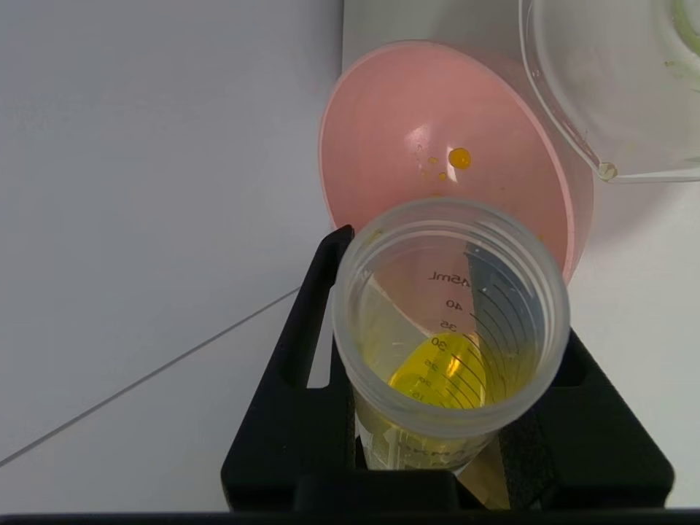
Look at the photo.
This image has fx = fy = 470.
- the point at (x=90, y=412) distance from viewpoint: 32.9 centimetres
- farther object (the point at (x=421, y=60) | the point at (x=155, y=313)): the point at (x=155, y=313)
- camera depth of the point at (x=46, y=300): 26.5 centimetres
